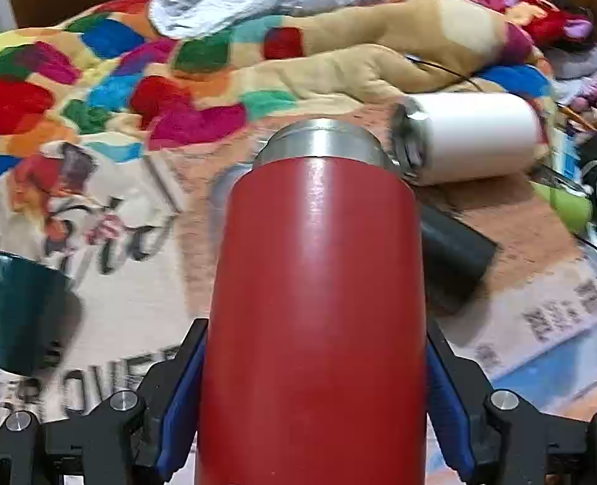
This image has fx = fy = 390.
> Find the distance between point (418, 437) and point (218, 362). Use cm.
5.0
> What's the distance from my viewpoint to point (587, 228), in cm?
52.4
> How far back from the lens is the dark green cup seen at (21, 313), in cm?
22.6
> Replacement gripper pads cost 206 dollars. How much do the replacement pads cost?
206 dollars
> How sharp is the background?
The background is somewhat soft and blurry.
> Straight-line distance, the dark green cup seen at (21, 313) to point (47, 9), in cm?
270.3
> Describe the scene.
A gripper with dark fingers and blue pads is around a red cylindrical container with a metallic rim. Behind it, a white cylinder, a black one and a dark green one lie on a printed cloth. A colorful patchwork-like blanket is bunched up in the background.
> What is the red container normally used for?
Holding drinks
